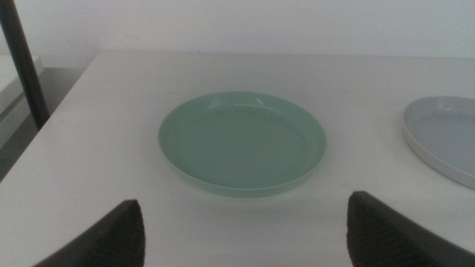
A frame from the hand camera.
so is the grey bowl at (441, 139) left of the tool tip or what No.
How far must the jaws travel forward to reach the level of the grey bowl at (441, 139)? Around 26.3 centimeters.
